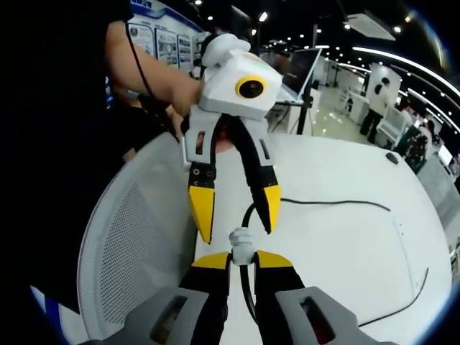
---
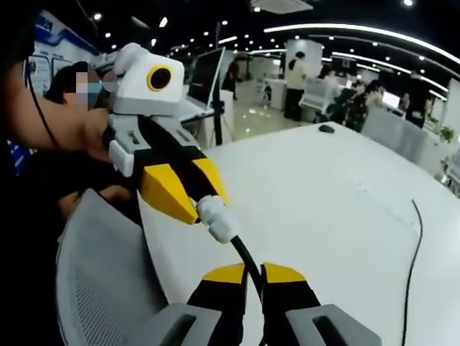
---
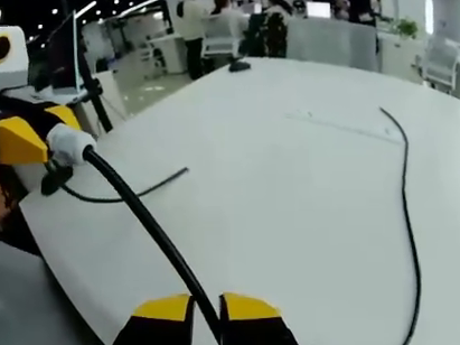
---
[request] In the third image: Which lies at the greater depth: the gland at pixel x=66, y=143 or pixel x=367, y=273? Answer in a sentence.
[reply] Seen from the camera, of the gland at pixel x=66, y=143 and pixel x=367, y=273 the further one is pixel x=367, y=273.
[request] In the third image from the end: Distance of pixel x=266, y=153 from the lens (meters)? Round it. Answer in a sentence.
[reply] The range from the camera to pixel x=266, y=153 is 0.16 metres.
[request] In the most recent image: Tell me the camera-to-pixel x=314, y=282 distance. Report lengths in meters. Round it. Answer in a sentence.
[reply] Pixel x=314, y=282 is at a depth of 0.24 metres.
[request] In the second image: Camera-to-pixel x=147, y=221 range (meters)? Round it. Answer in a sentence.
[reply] The camera sees pixel x=147, y=221 at a depth of 0.38 metres.
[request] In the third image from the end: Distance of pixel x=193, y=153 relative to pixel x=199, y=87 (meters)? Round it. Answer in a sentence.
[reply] The real-world distance between pixel x=199, y=87 and pixel x=193, y=153 is approximately 0.09 metres.
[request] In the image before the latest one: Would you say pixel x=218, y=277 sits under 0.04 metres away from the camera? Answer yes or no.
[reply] no
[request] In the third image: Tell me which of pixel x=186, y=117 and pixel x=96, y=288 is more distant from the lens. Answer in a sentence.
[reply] Comparing how far pixel x=186, y=117 and pixel x=96, y=288 are from the camera, the farther is pixel x=186, y=117.
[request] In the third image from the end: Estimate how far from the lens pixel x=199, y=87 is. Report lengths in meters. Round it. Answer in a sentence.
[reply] The estimated depth of pixel x=199, y=87 from the camera is 0.16 metres.
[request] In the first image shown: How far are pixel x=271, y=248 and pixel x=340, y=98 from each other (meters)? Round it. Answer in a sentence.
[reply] From pixel x=271, y=248 to pixel x=340, y=98 it is 4.90 metres.
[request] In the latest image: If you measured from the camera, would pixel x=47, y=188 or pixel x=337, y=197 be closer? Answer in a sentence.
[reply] In the depth comparison of pixel x=47, y=188 and pixel x=337, y=197, the closer one is pixel x=337, y=197.
